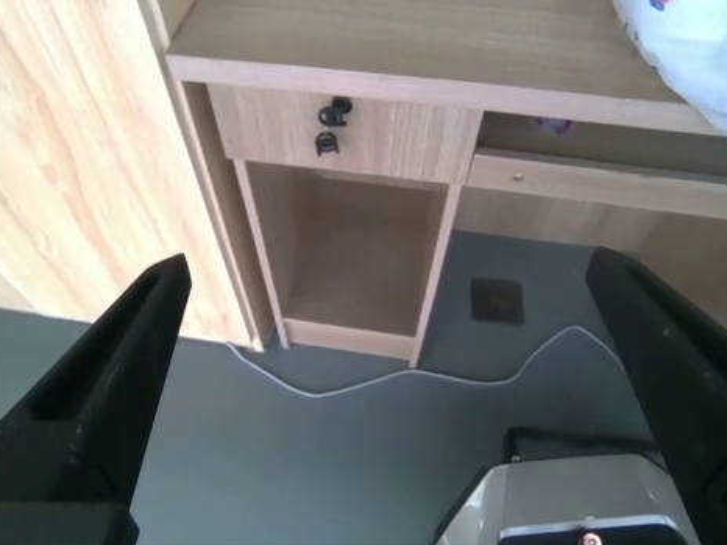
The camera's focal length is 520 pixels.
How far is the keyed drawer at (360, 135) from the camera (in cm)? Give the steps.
True span ≈ 28.2 cm
Opposite edges: (217, 121), (473, 147)
Span in pixels = √((473 − 217)² + (147 − 121)²) = 257 px
Distance from the camera = focal length × true span / span in pixels = 520 × 28.2 / 257 = 57.1 cm
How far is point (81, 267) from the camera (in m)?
0.859
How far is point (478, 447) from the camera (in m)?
0.979
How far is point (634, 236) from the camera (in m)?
1.156
